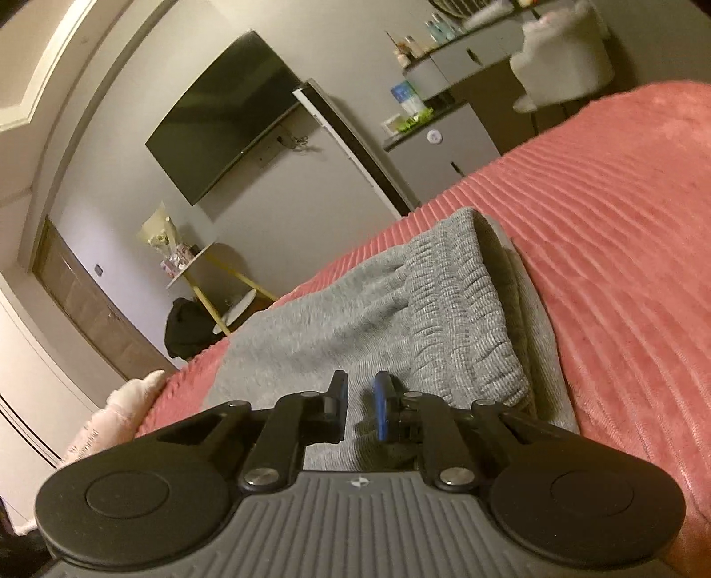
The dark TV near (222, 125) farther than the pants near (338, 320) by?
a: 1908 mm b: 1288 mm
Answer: b
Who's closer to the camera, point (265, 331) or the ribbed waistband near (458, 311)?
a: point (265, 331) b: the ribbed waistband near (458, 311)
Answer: b
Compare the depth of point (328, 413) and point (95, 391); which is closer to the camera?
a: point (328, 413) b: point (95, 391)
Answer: a
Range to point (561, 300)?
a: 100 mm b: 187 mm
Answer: b
